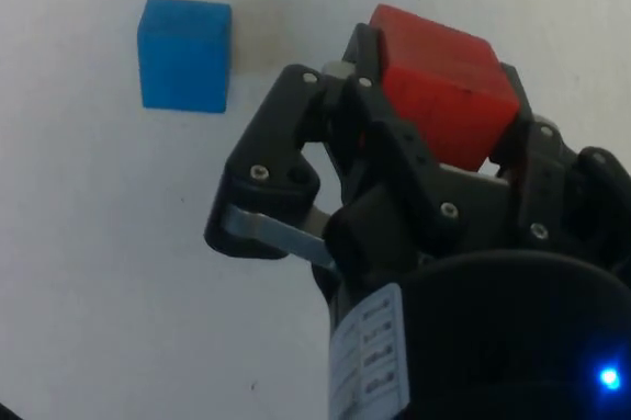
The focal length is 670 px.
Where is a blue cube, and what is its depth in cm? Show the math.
Location: (186, 55)
Edge pixels: (179, 110), (188, 0)
Apparent size = sqrt((188 - 179)**2 + (110 - 0)**2) = 110 px
Actual size ~ 6.8 cm
Distance from the camera = focal length * actual size / apparent size = 670 * 6.8 / 110 = 41.4 cm
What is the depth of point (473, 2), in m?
0.43
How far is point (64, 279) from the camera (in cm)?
55.2
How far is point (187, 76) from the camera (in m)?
0.39
